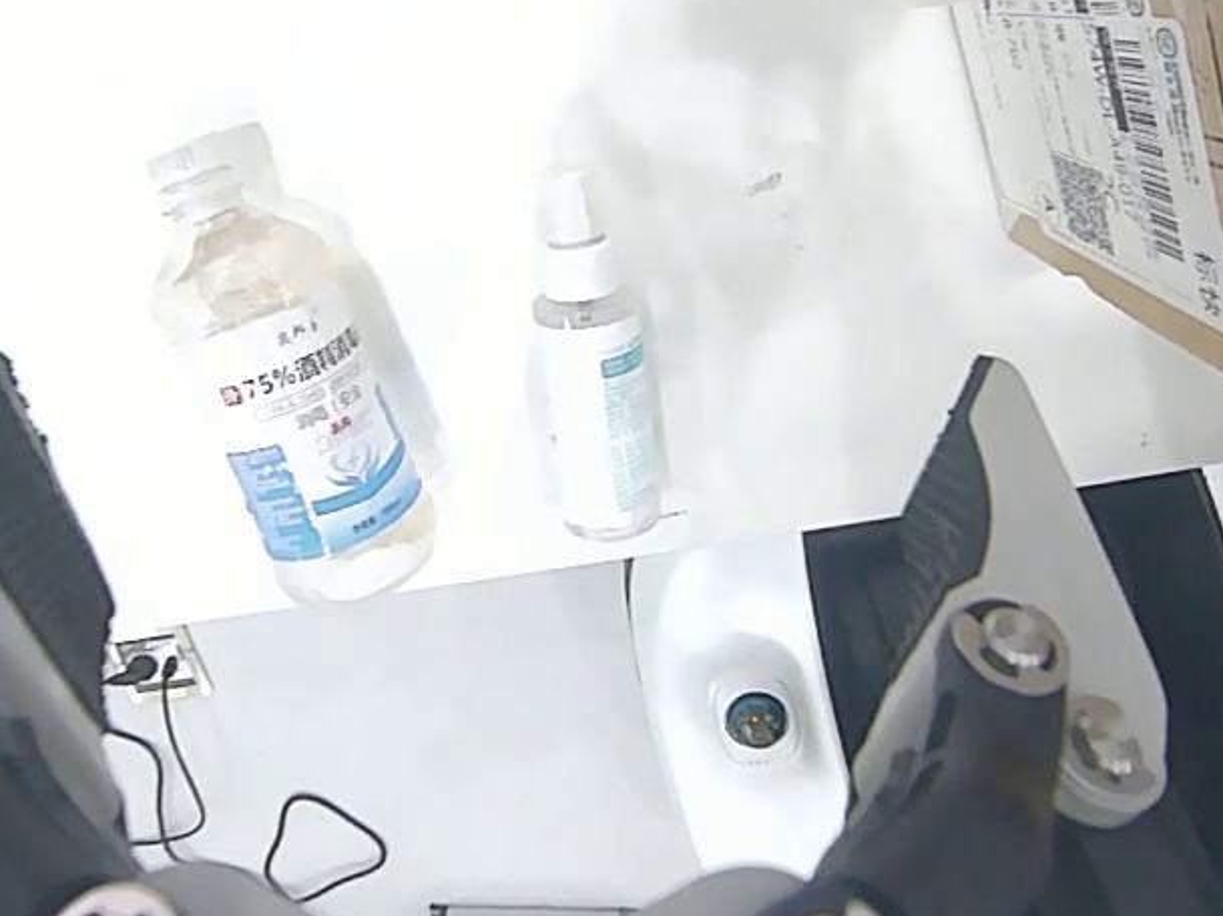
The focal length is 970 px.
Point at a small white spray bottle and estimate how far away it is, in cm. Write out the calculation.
Location: (595, 404)
Edge pixels: (569, 169), (618, 537)
Size in the image = sqrt((618 - 569)^2 + (537 - 169)^2) = 371 px
Real size ≈ 13.9 cm
Distance from the camera = focal length * real size / size in the image = 970 * 13.9 / 371 = 36.3 cm
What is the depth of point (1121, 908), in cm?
7.3
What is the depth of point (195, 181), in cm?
33.4
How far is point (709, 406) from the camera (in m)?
0.385
